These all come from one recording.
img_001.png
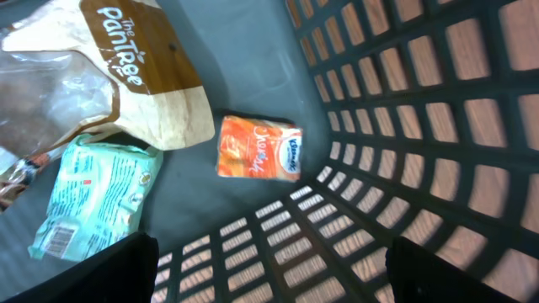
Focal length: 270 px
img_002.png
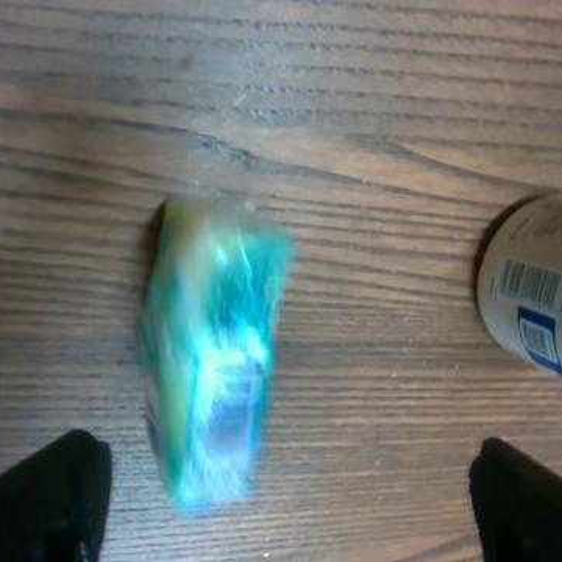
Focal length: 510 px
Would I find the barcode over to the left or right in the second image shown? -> right
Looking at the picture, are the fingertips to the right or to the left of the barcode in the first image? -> right
